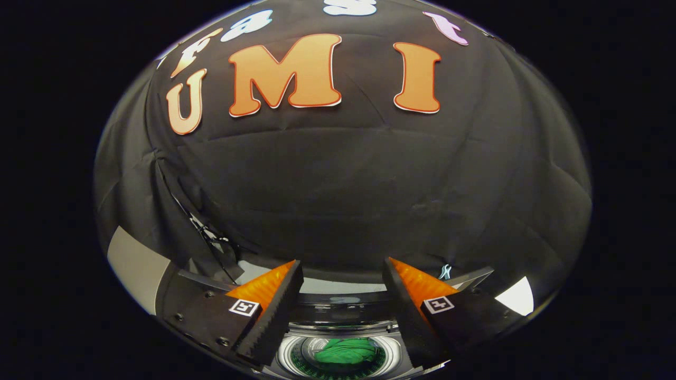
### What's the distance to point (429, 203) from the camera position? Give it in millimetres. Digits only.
685

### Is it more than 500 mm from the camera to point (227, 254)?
Yes.

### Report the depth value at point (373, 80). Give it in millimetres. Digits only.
425

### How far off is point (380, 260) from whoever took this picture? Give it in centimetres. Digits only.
88.6

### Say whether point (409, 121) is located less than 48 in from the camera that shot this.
Yes.

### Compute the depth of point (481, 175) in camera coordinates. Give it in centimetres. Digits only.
56.2

